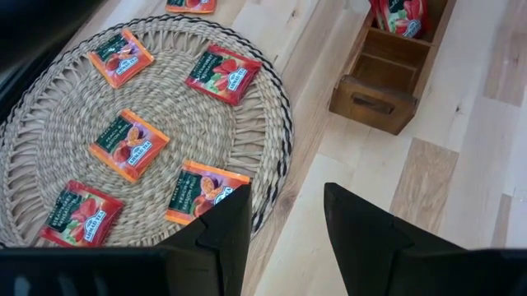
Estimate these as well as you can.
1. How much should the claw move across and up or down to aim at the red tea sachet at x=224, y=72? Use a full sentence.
The gripper is lined up with the red tea sachet at x=224, y=72 once it moves 0.060 meters to the left and 0.034 meters up.
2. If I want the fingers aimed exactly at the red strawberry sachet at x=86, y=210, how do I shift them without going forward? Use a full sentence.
For the TCP to aim directly at the red strawberry sachet at x=86, y=210, the required in-plane correction is 0.203 meters to the left and 0.103 meters down.
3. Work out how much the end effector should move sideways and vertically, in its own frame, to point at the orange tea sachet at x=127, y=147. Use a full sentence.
Move the gripper 0.168 meters to the left and 0.045 meters down.
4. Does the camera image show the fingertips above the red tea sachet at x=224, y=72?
No.
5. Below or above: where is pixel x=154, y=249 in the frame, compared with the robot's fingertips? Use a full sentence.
Pixel x=154, y=249 appears below the robot's fingertips in the frame.
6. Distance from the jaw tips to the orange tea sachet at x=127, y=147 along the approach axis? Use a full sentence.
The along-axis distance from the fingertips to the orange tea sachet at x=127, y=147 works out to 0.189 meters.
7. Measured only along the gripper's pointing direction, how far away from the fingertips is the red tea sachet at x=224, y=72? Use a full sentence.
Only counting the approach direction, the red tea sachet at x=224, y=72 is forward of the fingertip plane by 0.238 meters.
